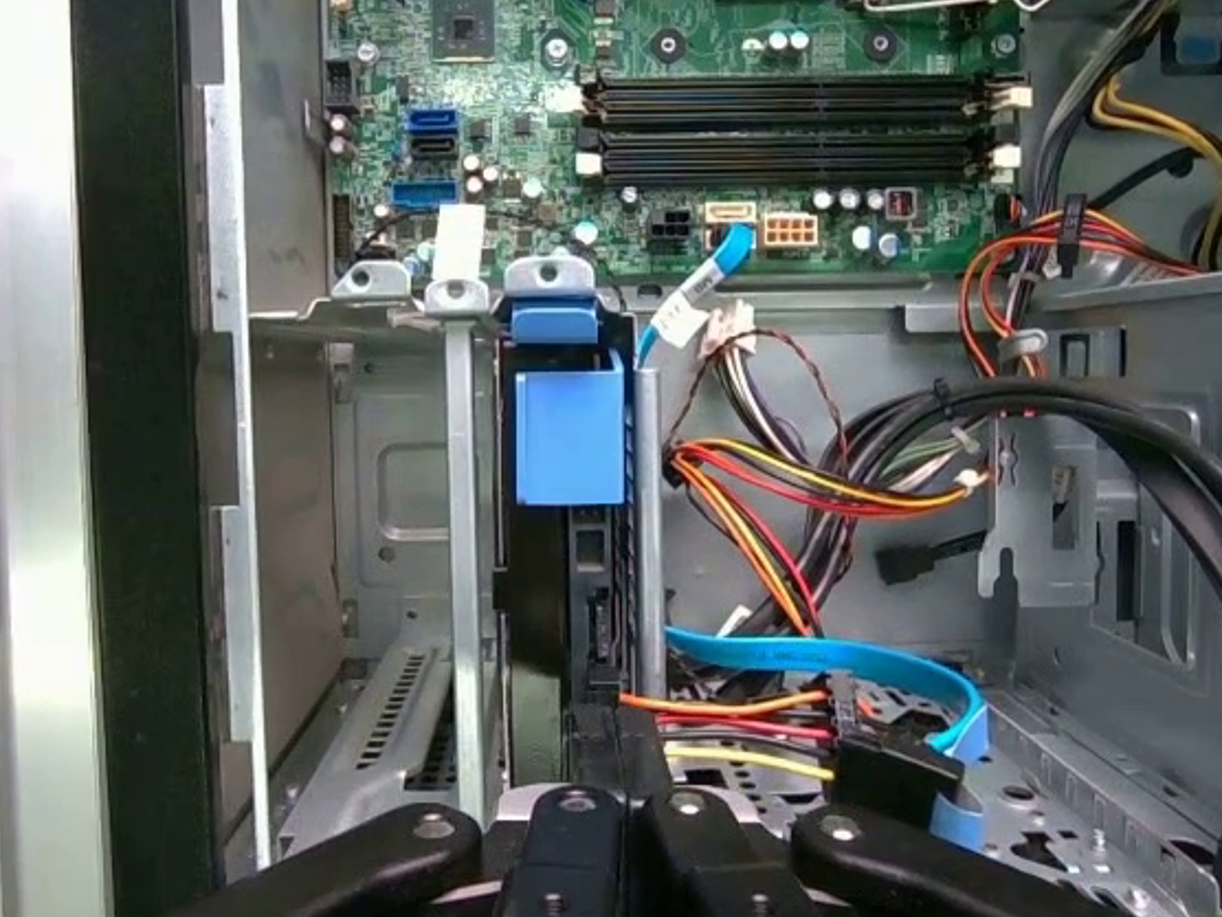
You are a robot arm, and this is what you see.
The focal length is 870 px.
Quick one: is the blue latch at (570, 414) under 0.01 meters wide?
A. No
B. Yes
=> A. No
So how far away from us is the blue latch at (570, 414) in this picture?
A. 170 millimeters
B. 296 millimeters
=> A. 170 millimeters
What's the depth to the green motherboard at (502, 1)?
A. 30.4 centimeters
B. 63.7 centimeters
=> A. 30.4 centimeters
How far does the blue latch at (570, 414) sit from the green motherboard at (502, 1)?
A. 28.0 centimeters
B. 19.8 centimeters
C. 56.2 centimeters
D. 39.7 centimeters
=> B. 19.8 centimeters
